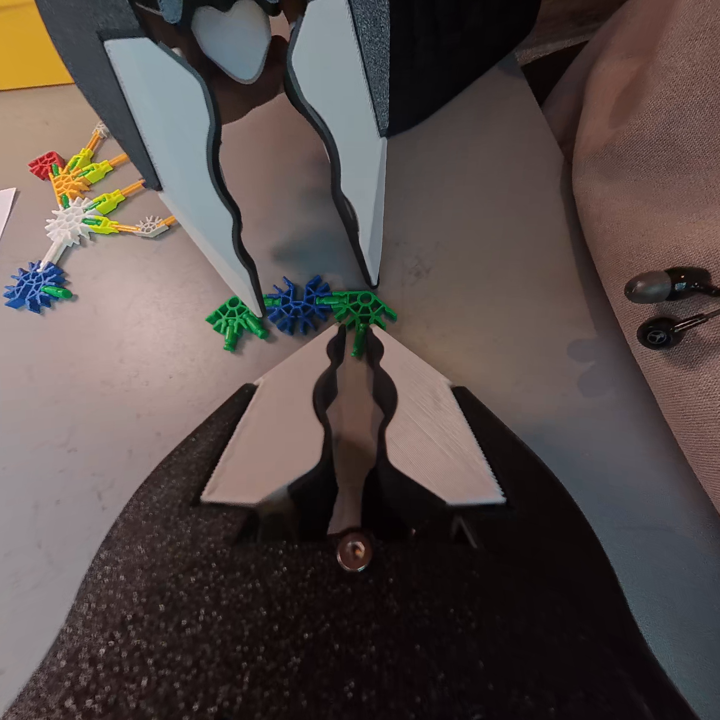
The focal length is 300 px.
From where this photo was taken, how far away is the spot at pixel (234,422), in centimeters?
Maybe 8.3cm.

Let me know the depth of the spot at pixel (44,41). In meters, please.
The depth is 0.239m.

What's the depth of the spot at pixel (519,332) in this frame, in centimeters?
Its depth is about 15.3cm.

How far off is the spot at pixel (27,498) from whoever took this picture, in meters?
It's about 0.158m away.

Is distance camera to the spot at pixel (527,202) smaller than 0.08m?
No.

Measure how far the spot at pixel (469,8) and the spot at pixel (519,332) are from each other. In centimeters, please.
22.2cm

